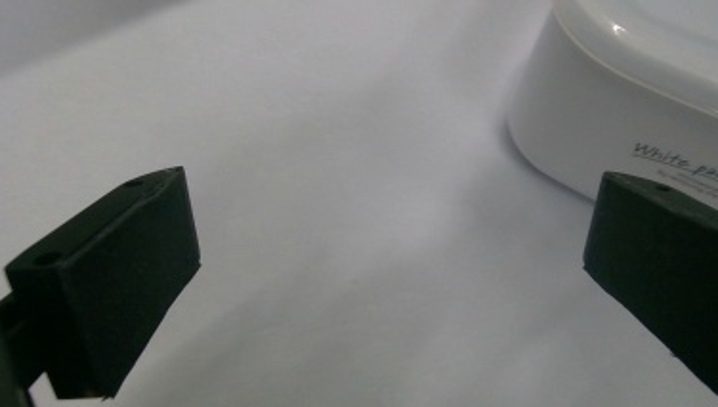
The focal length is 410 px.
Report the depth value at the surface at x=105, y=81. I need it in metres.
around 0.157 meters
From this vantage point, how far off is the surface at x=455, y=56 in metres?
around 0.169 meters
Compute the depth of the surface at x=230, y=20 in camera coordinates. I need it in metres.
around 0.175 meters
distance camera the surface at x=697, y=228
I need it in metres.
around 0.067 meters
